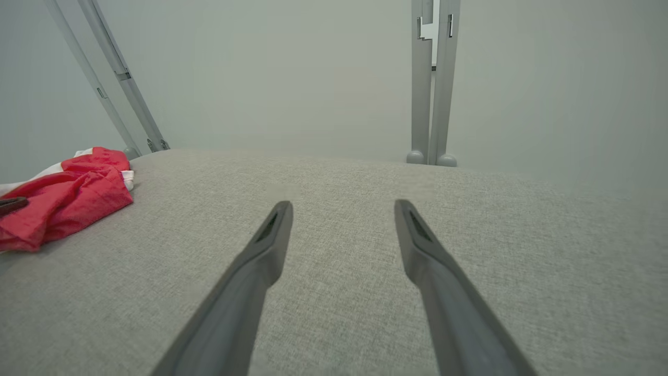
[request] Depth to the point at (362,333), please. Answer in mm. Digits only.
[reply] 137
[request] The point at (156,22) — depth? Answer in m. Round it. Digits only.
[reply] 0.73
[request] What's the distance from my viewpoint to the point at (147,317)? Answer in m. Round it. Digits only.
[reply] 0.17
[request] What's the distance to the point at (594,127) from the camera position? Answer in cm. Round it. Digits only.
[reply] 43
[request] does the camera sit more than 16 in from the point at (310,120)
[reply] yes
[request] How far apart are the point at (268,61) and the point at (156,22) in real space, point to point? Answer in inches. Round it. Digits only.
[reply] 16
